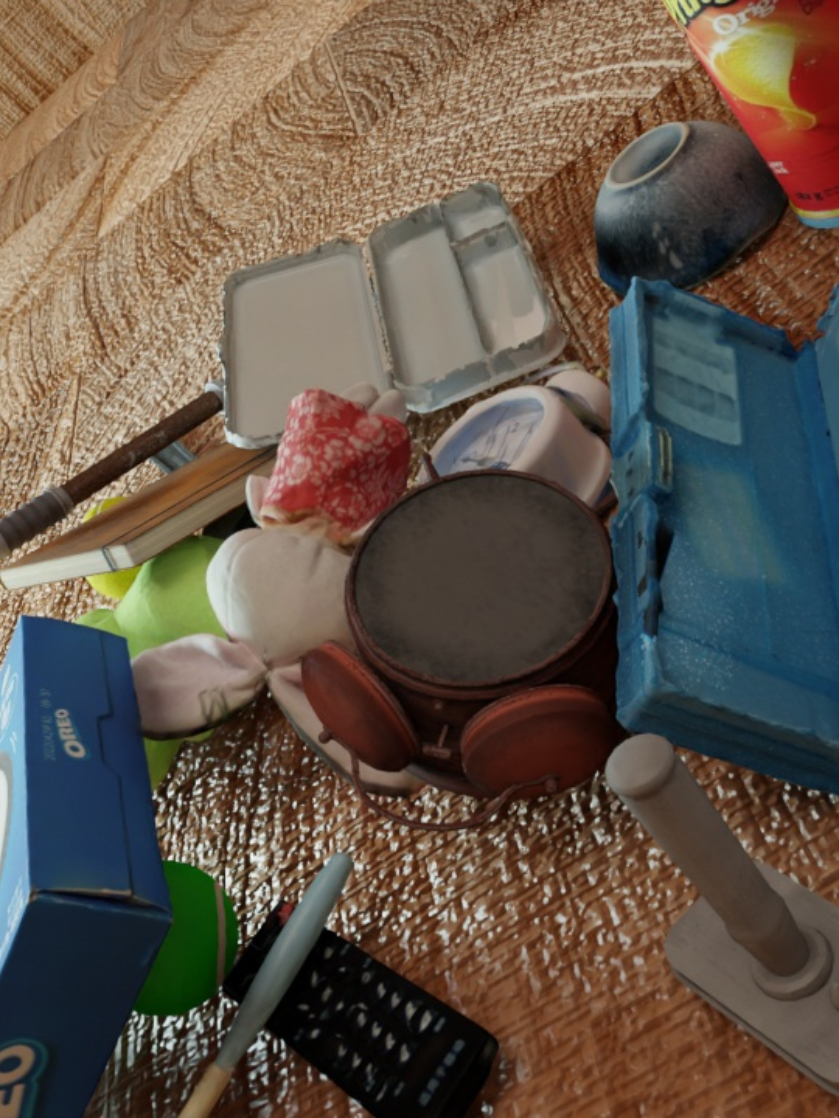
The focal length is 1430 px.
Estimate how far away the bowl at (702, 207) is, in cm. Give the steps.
Edge pixels: (594, 207), (787, 207)
Physical size ≈ 10.1 cm
Size in pixels = 787 − 594 = 193 px
Depth = focal length × physical size ÷ size in pixels = 1430 × 10.1 ÷ 193 = 74.8 cm
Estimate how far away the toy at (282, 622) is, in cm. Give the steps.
Edge pixels: (235, 533), (414, 791)
Physical size ≈ 14.4 cm
Size in pixels = √((414 − 235)² + (791 − 533)²) = 314 px
Depth = focal length × physical size ÷ size in pixels = 1430 × 14.4 ÷ 314 = 65.6 cm
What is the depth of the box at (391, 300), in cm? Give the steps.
Edge pixels: (222, 384), (536, 267)
Physical size ≈ 19.0 cm
Size in pixels = √((536 − 222)² + (384 − 267)²) = 335 px
Depth = focal length × physical size ÷ size in pixels = 1430 × 19.0 ÷ 335 = 81.1 cm
